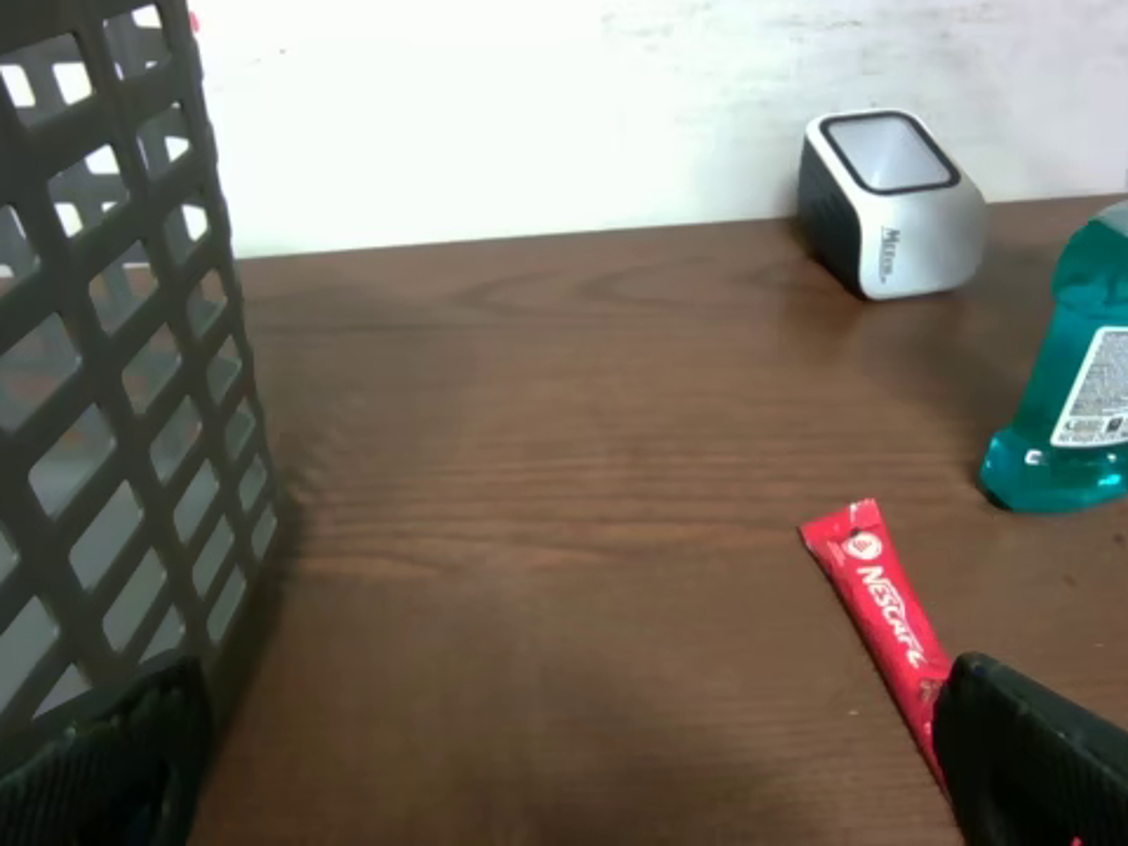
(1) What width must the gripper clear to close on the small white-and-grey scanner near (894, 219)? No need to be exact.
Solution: 12cm
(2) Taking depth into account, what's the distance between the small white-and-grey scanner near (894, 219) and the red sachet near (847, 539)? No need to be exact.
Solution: 24cm
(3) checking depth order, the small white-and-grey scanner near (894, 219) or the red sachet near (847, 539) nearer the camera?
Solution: the red sachet
